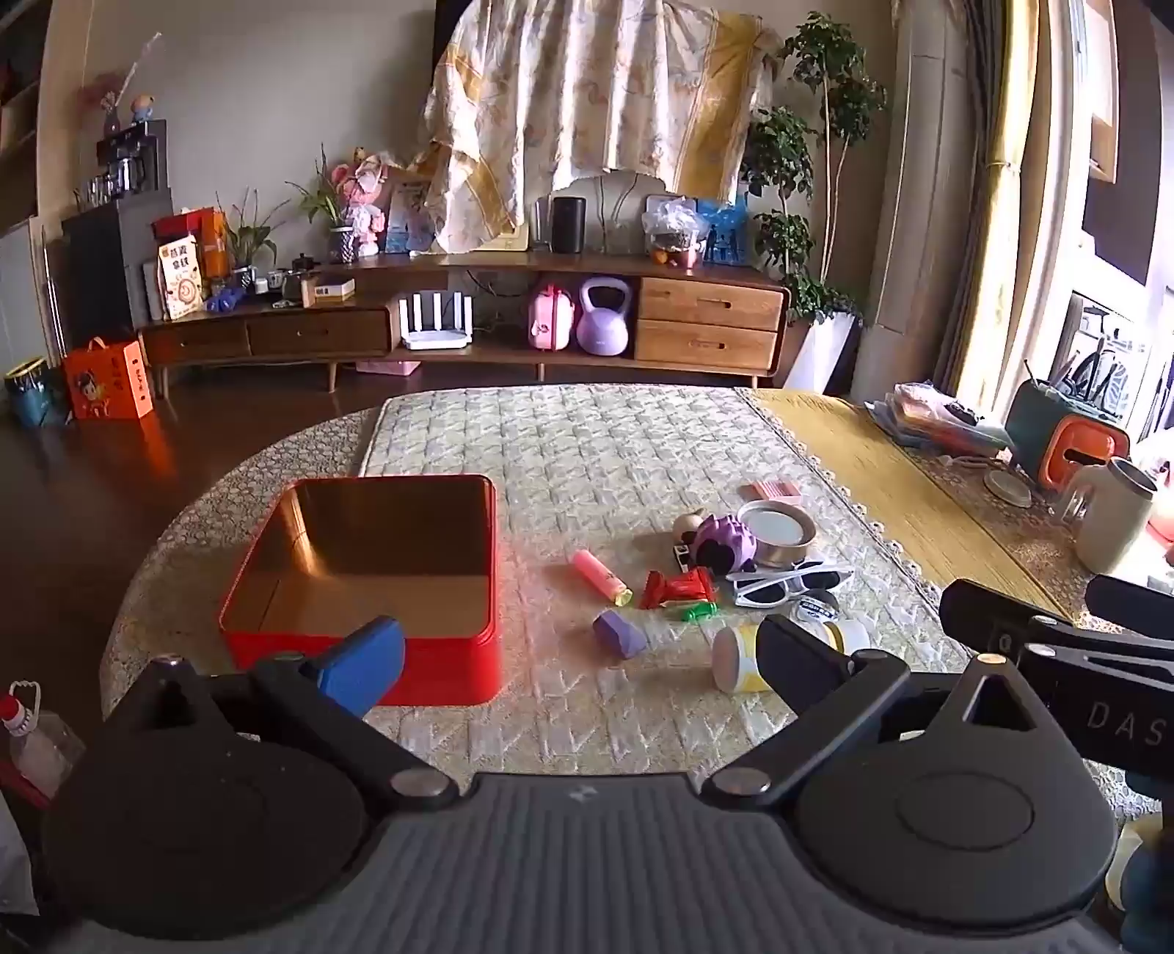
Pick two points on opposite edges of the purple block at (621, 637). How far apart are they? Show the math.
Physical size: about 3.9 cm
Opposite edges: (598, 616), (638, 654)
Size in pixels = sqrt((638 - 598)^2 + (654 - 616)^2) = 55 px
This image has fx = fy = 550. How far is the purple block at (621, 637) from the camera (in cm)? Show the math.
Distance = focal length * physical size / size in pixels = 550 * 3.9 / 55 = 39.0 cm
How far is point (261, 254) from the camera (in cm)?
183.9
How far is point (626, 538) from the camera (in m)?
0.488
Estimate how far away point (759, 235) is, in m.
1.792
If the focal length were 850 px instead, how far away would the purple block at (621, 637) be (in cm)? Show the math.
Distance = focal length * physical size / size in pixels = 850 * 3.9 / 55 = 60.3 cm
